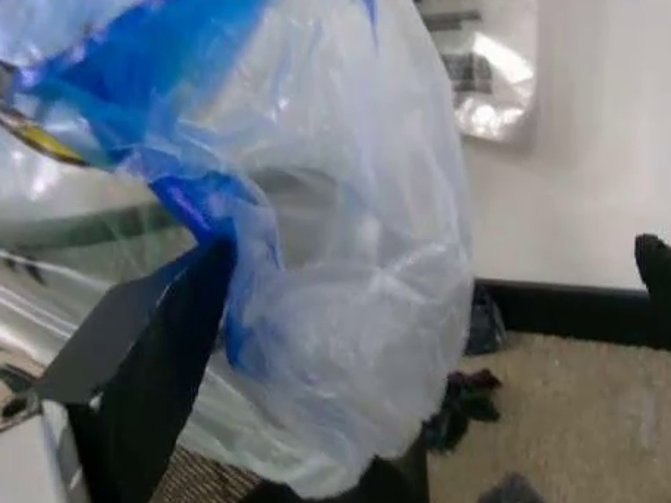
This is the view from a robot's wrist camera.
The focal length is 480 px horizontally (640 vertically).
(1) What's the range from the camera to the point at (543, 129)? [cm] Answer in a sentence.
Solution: The estimated depth of the point at (543, 129) from the camera is 48 centimetres.
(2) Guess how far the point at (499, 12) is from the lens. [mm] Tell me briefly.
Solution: The point at (499, 12) is at a depth of 444 millimetres.
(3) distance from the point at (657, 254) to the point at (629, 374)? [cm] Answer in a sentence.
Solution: Between the point at (657, 254) and the point at (629, 374), the distance is 43 centimetres.
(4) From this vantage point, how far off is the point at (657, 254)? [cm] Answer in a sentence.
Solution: The point at (657, 254) has a depth from the camera of 11 centimetres.
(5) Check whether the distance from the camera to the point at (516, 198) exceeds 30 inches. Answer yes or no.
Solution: No
